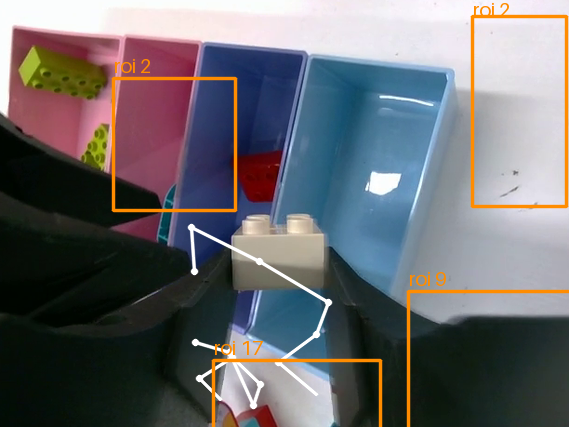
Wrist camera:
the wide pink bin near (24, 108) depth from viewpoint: 34.6cm
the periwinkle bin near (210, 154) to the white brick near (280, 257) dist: 13.8cm
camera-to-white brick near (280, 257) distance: 13.8cm
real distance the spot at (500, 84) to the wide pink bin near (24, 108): 39.9cm
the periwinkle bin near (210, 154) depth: 25.3cm
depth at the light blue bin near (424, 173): 16.5cm
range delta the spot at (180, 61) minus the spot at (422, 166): 6.2cm
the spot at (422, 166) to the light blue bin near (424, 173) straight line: 7.1cm
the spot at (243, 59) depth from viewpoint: 23.5cm
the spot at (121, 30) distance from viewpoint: 36.0cm
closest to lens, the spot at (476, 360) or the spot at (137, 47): The spot at (476, 360)
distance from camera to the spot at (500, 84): 20.9cm
